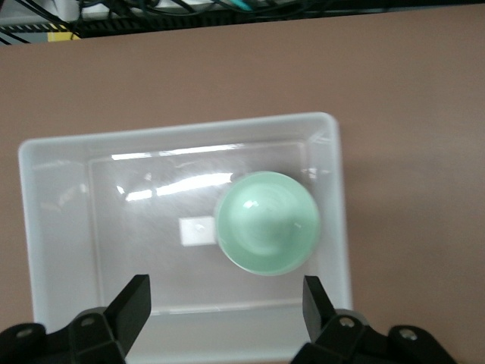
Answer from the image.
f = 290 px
Prompt: Hey, is the hand aimed at the green bowl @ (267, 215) to within about 2 centimeters? Yes or no?
Response: No

Prompt: How close are the fingertips to the white label, distance-wise?
Response: Roughly 23.5 centimeters

Prompt: gripper pushed 46 centimeters where it points... still short of the green bowl? Yes or no?
Response: No

